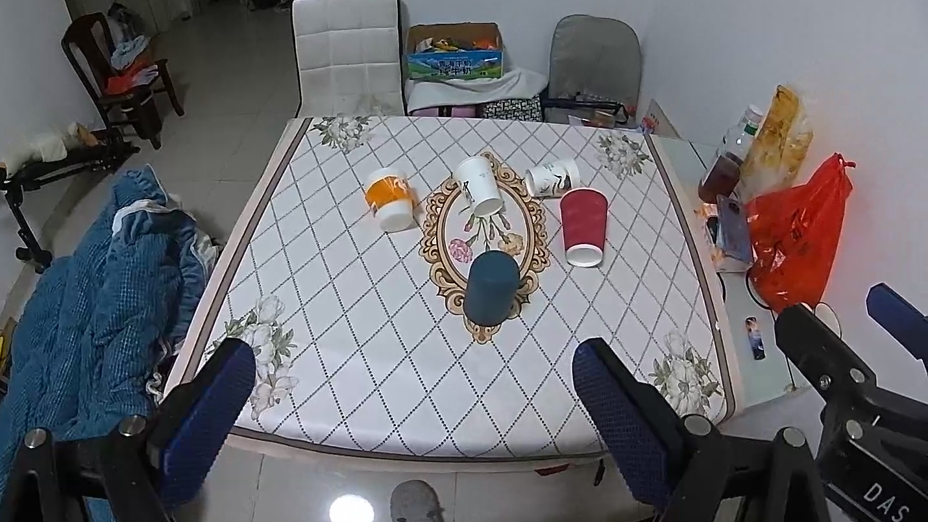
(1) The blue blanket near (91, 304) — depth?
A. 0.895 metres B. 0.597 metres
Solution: A
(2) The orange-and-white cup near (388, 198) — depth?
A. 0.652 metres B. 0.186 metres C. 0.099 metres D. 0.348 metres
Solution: A
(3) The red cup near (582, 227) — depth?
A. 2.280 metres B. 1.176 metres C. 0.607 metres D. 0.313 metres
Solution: C
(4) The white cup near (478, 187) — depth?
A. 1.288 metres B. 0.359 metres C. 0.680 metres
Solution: C
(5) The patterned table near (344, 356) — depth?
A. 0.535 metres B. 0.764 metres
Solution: A
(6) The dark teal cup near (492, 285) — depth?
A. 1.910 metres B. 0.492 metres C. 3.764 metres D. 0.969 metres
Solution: B
